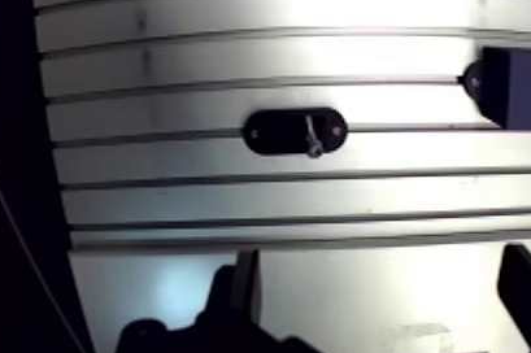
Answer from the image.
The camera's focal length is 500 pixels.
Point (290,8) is 0.0 cm above the table.
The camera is 49.8 cm above the table.
